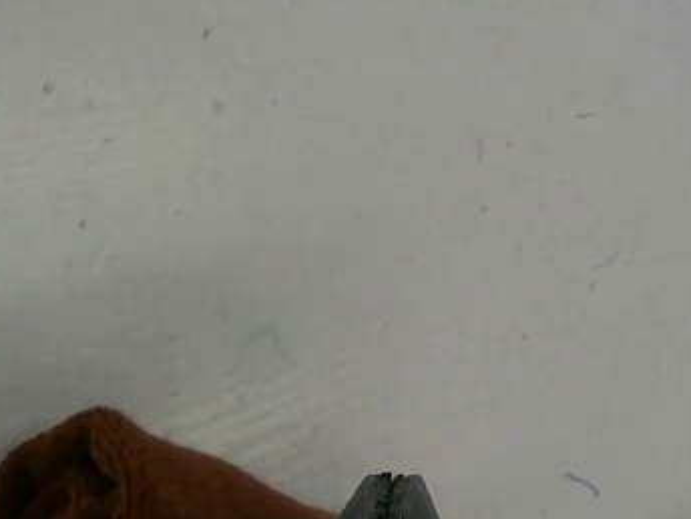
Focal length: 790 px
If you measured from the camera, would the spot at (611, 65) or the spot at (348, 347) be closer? spot at (348, 347)
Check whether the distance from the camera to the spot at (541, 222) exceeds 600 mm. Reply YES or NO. NO
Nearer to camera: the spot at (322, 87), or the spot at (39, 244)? spot at (39, 244)
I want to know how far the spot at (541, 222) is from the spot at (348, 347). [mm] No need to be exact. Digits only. 98
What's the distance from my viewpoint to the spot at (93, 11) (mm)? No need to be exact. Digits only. 197
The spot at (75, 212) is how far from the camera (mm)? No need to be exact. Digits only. 190
